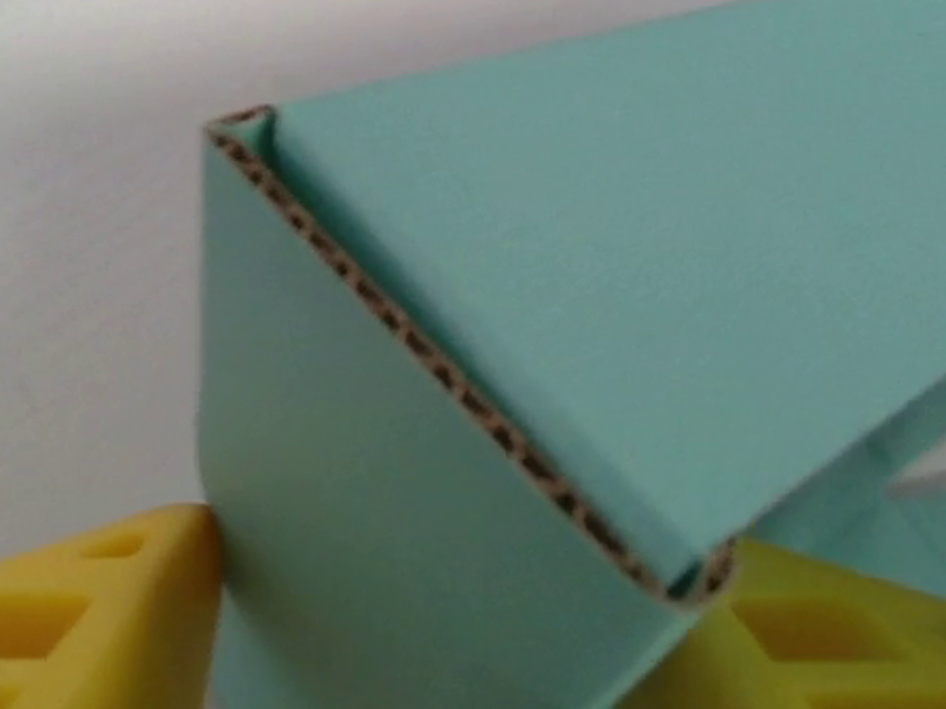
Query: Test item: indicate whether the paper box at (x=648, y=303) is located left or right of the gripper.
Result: right
